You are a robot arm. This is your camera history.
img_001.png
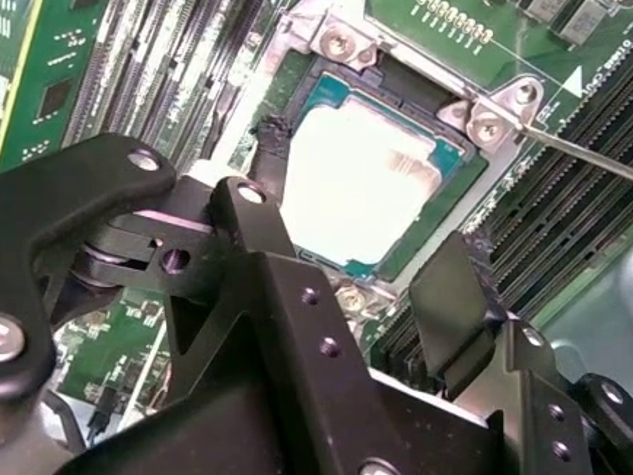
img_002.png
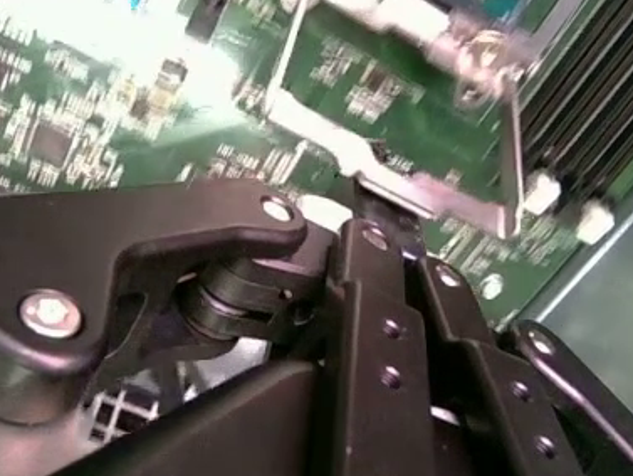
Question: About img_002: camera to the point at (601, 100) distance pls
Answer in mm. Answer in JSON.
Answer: {"result_mm": 189}

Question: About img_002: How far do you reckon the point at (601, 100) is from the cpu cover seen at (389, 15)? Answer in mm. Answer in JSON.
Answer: {"result_mm": 66}

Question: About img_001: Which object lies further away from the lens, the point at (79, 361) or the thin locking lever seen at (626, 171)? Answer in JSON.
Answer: {"result": "point at (79, 361)"}

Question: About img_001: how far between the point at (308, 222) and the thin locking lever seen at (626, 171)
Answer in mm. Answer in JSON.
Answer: {"result_mm": 86}

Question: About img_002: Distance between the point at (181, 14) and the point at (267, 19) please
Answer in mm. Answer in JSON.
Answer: {"result_mm": 27}

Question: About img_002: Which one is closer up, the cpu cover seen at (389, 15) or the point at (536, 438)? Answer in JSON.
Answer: {"result": "point at (536, 438)"}

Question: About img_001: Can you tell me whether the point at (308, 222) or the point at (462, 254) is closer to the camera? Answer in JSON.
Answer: {"result": "point at (462, 254)"}

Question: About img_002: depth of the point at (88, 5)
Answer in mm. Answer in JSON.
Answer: {"result_mm": 177}

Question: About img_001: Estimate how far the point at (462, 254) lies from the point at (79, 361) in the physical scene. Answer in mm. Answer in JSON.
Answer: {"result_mm": 156}

